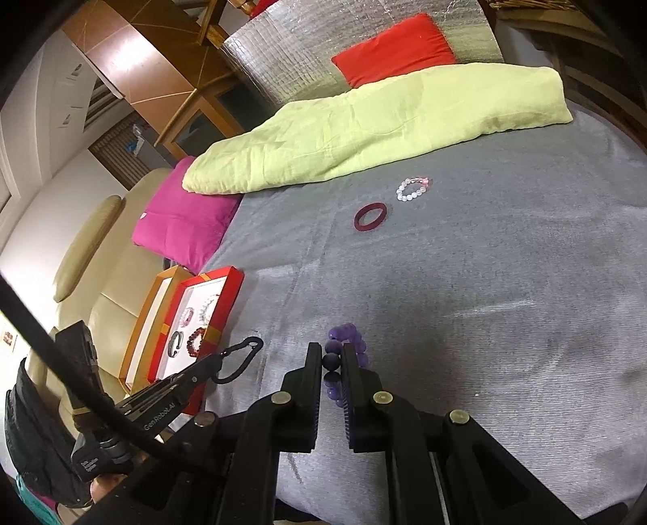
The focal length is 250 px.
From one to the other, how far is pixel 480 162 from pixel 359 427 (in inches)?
14.39

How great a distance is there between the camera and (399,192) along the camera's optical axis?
327 millimetres

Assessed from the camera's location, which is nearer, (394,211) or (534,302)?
(534,302)

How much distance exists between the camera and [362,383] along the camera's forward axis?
0.274 ft

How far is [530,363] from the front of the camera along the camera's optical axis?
137 mm

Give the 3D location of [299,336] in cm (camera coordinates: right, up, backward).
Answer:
(-3.3, -6.0, -28.6)

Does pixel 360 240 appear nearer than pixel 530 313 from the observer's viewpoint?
No

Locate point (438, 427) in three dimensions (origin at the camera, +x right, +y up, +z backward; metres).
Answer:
(0.035, -0.045, -0.063)

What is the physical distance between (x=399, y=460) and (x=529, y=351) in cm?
17.0

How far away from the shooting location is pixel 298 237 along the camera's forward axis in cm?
40.6

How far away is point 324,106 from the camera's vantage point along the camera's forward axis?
54.9 cm

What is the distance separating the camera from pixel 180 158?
3.168ft

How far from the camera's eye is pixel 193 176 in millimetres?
534

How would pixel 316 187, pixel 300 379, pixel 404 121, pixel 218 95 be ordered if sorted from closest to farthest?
pixel 300 379 → pixel 404 121 → pixel 316 187 → pixel 218 95

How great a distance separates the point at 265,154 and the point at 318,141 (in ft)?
0.41

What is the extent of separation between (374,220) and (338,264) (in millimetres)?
81

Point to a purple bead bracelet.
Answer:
[344,337]

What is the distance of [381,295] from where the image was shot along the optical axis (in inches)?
10.05
